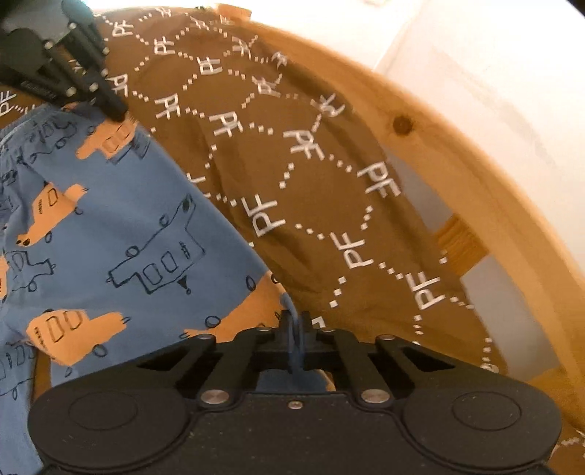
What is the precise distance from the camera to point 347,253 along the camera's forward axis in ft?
0.678

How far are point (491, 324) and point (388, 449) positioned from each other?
22.5cm

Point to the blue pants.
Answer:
[120, 227]

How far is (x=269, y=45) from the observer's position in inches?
10.91

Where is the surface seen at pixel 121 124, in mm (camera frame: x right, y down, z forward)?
(-165, -121, 197)

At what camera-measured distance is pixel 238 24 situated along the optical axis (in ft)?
0.905

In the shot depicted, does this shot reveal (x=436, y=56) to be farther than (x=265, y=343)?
Yes

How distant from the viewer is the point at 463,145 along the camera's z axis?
0.179 meters

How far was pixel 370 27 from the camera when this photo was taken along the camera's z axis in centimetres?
24.7

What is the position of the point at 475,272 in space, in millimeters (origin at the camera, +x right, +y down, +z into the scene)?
(154, 17, 200)

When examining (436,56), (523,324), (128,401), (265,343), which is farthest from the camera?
(436,56)

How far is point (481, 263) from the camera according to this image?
194mm

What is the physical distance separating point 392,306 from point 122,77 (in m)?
0.342

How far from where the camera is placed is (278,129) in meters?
0.229

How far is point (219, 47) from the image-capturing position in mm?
251

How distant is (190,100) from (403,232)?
0.780 feet

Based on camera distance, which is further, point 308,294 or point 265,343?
point 308,294

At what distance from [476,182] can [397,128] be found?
0.279 feet
